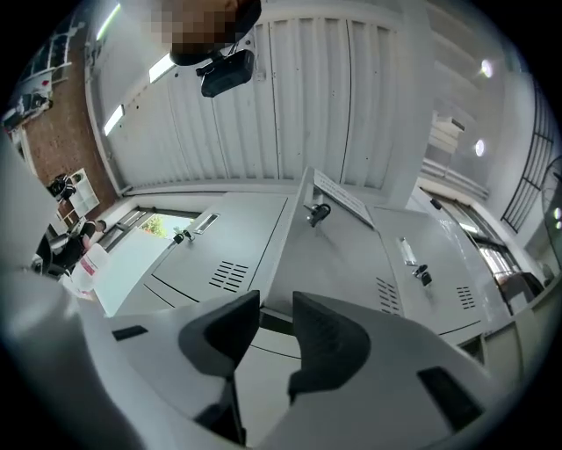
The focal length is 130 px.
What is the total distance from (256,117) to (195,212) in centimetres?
151.8

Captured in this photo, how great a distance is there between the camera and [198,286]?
22.9 cm

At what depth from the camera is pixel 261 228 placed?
0.357 meters

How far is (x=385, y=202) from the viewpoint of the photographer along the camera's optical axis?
118.1 cm

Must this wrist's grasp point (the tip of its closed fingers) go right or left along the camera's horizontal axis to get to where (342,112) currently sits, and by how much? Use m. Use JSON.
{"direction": "right", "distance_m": 0.587}

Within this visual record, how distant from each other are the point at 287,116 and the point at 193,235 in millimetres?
1370

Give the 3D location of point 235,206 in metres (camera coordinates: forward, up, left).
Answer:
(0.463, 0.079, 0.160)

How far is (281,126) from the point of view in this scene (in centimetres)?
114.9

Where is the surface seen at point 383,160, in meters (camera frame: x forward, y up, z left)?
(1.083, 0.702, -1.072)

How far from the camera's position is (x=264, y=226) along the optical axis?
14.30 inches

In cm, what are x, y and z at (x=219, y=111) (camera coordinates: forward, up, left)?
(111.6, 130.2, 67.0)

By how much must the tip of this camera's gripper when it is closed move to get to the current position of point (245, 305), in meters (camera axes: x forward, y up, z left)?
(-0.025, 0.000, 0.017)

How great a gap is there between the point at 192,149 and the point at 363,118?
2.051 metres

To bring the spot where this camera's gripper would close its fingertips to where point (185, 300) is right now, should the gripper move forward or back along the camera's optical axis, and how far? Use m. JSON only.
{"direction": "forward", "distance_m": 0.098}

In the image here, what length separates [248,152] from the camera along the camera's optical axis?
1.399 meters

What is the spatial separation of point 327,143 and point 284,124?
473 millimetres

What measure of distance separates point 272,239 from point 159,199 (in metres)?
2.600

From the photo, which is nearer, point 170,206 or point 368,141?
point 368,141

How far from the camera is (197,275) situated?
9.77 inches

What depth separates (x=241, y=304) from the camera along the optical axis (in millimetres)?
78

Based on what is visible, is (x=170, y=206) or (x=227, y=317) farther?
(x=170, y=206)

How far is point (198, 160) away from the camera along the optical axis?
1.562m

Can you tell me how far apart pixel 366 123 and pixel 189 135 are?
207.4 cm

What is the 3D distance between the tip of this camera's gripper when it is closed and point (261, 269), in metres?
0.159

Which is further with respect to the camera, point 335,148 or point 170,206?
point 170,206

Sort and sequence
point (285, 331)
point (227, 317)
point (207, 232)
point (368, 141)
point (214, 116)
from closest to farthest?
point (227, 317)
point (285, 331)
point (207, 232)
point (368, 141)
point (214, 116)

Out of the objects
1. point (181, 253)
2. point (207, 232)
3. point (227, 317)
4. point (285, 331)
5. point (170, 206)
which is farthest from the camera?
point (170, 206)
